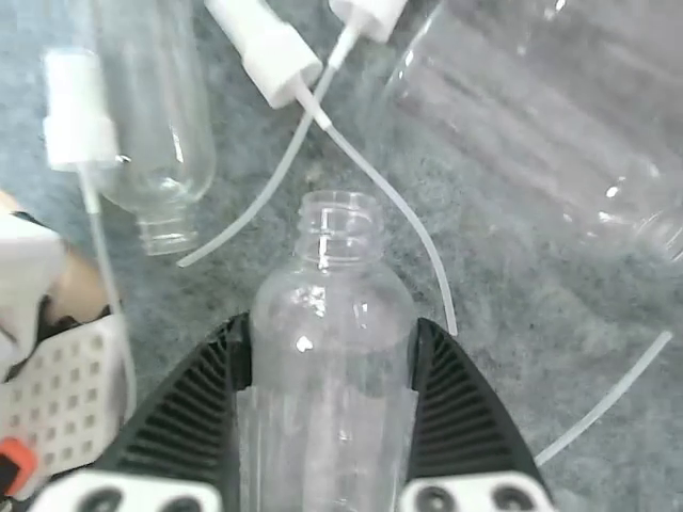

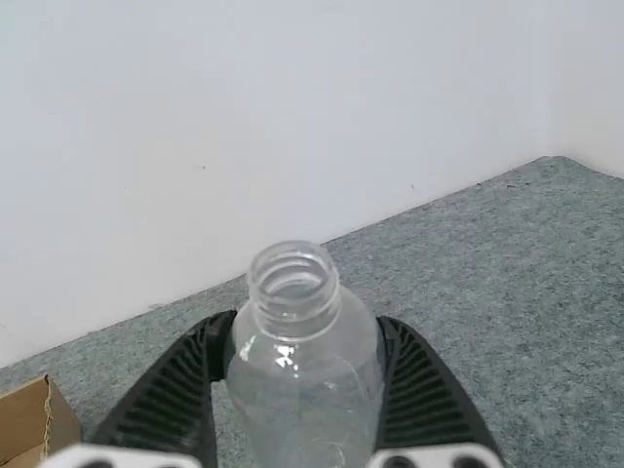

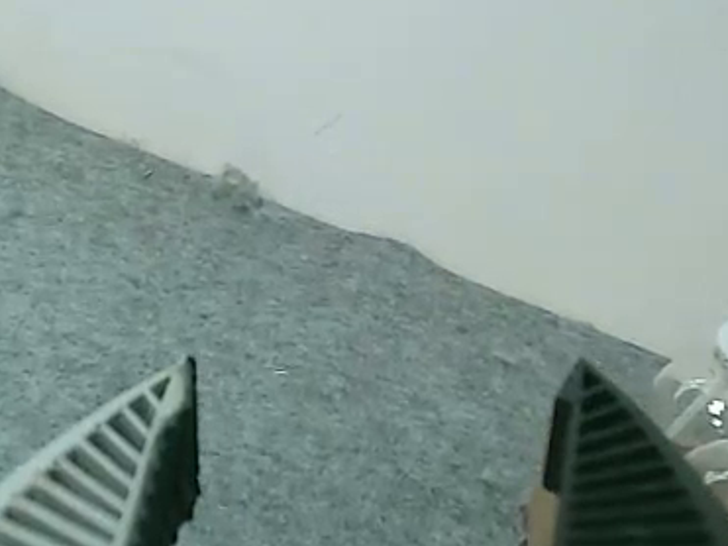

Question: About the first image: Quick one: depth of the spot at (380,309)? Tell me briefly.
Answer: Approximately 0.123 m.

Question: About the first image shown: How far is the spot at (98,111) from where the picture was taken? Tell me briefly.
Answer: Close to 0.172 m.

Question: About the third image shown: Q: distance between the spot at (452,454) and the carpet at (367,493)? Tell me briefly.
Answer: 0.049 m or so.

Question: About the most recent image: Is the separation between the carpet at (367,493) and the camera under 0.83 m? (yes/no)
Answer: yes

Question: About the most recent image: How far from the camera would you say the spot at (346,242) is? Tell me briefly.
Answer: Close to 0.497 m.

